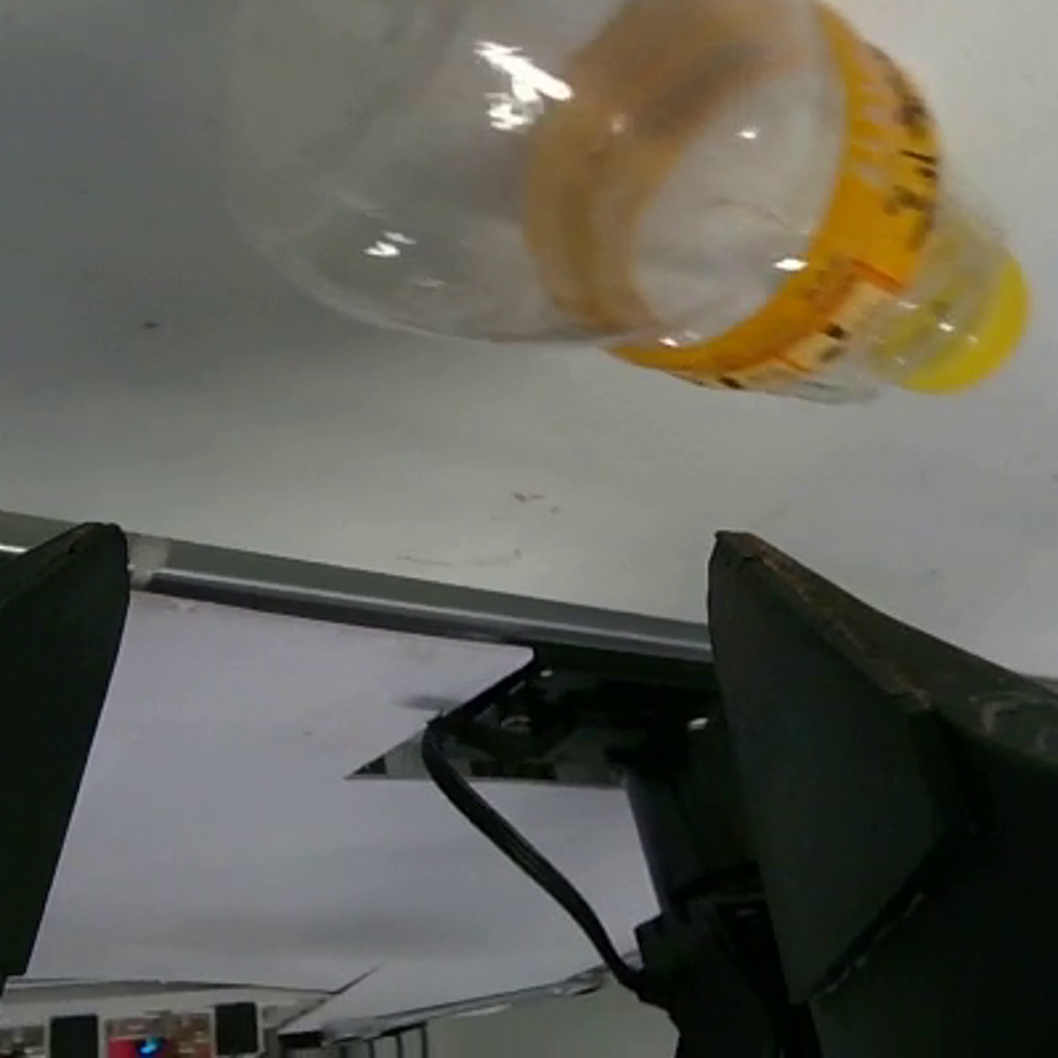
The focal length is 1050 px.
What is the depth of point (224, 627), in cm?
28.4
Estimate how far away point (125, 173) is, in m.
0.169
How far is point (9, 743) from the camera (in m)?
0.112
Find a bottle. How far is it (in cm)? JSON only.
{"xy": [430, 131], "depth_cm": 17.4}
